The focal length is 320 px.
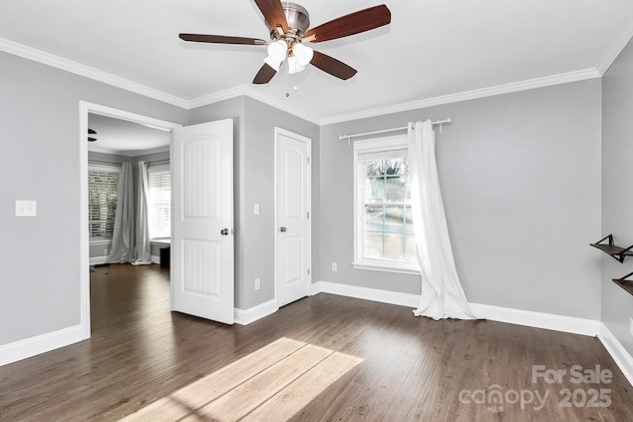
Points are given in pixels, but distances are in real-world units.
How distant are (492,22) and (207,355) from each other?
10.9ft

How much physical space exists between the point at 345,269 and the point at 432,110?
234 centimetres

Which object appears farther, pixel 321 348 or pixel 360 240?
pixel 360 240

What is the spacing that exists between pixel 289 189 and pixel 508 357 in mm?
2836

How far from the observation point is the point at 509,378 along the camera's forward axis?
2.33 meters

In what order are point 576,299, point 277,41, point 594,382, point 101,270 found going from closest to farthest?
1. point 277,41
2. point 594,382
3. point 576,299
4. point 101,270

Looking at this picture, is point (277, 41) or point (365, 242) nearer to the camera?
point (277, 41)

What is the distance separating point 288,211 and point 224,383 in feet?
7.31

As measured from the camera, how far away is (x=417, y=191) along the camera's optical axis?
149 inches

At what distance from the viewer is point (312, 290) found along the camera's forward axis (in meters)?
4.56

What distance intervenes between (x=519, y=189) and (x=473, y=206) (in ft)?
1.56

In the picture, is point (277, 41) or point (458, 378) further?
point (458, 378)

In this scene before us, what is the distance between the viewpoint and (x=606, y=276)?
9.55 ft

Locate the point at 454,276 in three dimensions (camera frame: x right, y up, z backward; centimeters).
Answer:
(152, -73, -360)

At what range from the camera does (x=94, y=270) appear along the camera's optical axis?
633cm

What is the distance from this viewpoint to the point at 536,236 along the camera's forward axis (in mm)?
3319

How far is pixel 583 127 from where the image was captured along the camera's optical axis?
311 cm

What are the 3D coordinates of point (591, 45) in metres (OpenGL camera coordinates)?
(2.20, 1.32, -2.60)

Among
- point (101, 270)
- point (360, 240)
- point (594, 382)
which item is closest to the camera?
point (594, 382)

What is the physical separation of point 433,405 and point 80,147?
3495mm

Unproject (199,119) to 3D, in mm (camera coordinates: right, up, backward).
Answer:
(-1369, 1074, -3800)

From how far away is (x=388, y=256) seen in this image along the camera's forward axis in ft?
13.9

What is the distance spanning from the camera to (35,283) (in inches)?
105
